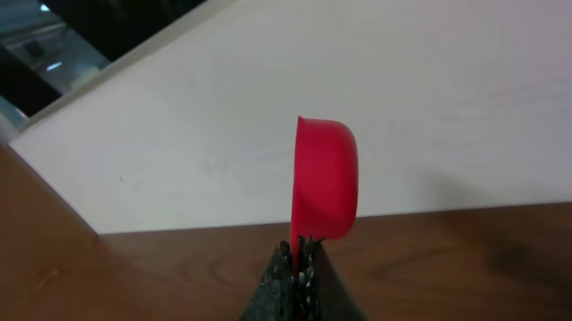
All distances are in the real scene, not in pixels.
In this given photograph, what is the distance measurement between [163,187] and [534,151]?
648 mm

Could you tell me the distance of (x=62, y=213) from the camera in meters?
0.916

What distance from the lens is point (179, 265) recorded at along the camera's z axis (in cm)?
62.6

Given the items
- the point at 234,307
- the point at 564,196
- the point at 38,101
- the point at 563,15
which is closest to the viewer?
the point at 563,15

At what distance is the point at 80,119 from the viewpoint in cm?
65.8

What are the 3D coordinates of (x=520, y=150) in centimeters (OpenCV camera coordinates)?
(26.4, -1.2, 34.0)

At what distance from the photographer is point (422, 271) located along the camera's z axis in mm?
368

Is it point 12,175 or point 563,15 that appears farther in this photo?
point 12,175

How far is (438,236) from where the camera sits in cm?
40.0

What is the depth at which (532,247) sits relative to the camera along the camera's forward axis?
1.089ft

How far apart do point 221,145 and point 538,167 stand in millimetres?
440

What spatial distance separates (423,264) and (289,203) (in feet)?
0.795

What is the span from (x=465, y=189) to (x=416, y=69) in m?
0.174

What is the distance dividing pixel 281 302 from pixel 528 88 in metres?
0.357

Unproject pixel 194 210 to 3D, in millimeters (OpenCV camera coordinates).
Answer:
(-202, 109, 685)

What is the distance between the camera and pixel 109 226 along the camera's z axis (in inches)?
36.20

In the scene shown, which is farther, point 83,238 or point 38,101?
point 83,238

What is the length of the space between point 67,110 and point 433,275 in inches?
29.44

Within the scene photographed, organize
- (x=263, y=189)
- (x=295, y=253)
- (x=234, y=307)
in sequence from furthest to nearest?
(x=263, y=189) > (x=234, y=307) > (x=295, y=253)

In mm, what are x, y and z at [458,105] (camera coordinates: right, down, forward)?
(193, -62, 341)

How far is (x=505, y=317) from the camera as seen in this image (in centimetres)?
28.9

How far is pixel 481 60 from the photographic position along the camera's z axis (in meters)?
0.307

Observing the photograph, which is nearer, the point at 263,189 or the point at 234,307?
the point at 234,307
